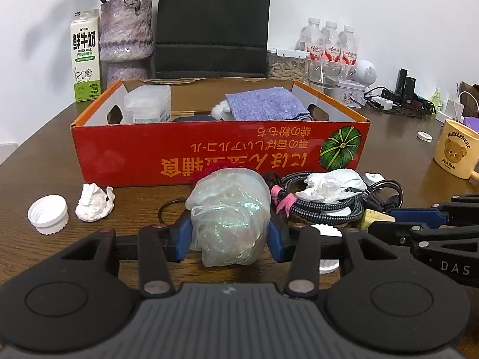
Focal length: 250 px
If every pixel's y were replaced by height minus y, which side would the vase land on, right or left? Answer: left
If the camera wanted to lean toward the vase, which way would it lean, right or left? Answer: left
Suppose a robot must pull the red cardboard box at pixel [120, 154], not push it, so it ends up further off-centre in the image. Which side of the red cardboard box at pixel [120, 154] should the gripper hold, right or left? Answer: left
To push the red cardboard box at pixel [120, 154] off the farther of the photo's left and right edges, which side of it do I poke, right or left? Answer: left
